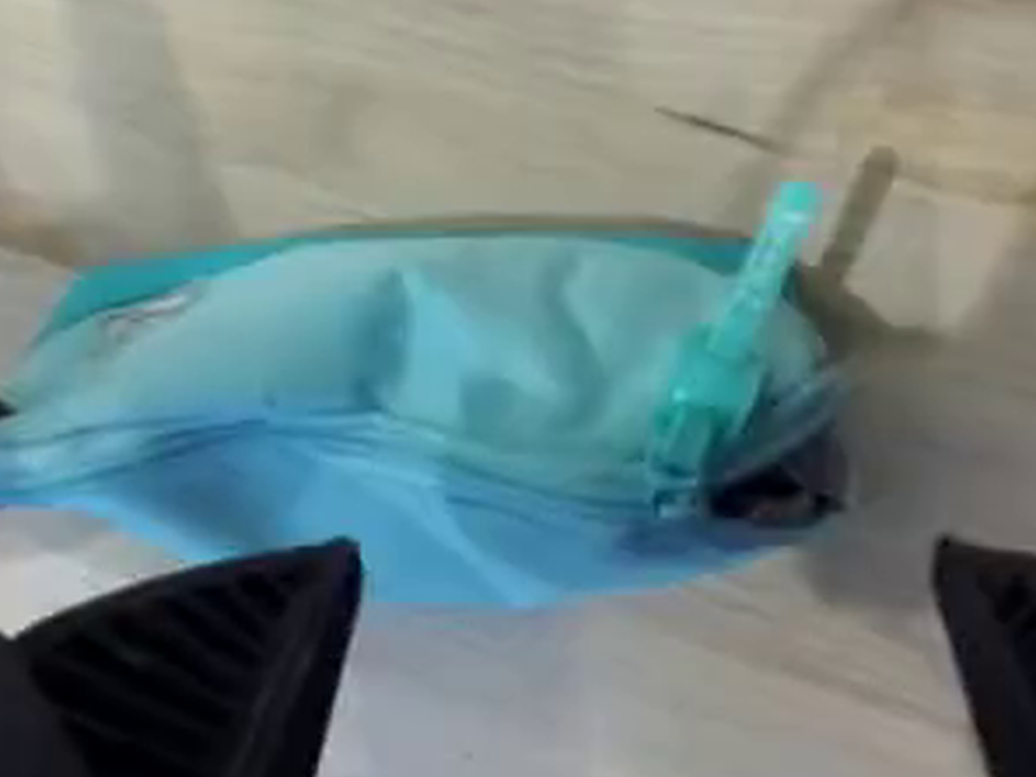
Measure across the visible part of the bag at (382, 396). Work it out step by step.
Real size: about 9.1 cm
Opposite edges: (366, 233), (403, 599)
Apparent size = sqrt((403 - 366)^2 + (599 - 233)^2) = 368 px
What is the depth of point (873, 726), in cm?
35.0
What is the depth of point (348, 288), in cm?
28.5
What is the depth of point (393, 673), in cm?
38.7
